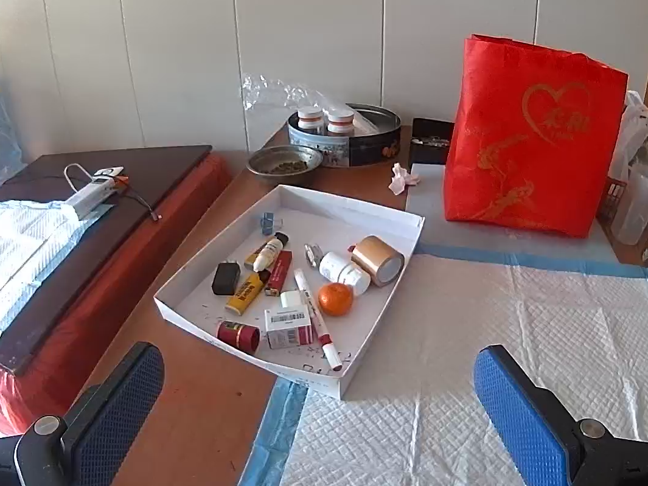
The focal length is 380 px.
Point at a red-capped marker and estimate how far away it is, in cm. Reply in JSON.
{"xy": [318, 318], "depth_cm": 42.7}
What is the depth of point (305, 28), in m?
0.85
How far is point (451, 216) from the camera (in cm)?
59.1
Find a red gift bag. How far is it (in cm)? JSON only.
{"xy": [529, 135], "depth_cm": 46.1}
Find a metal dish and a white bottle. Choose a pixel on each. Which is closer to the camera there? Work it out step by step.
Metal dish: pixel (283, 161), depth ~ 76.9 cm
White bottle: pixel (344, 270), depth ~ 45.8 cm
Comparison: 45.8 < 76.9
Closer to the camera: white bottle
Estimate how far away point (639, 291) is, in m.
0.43
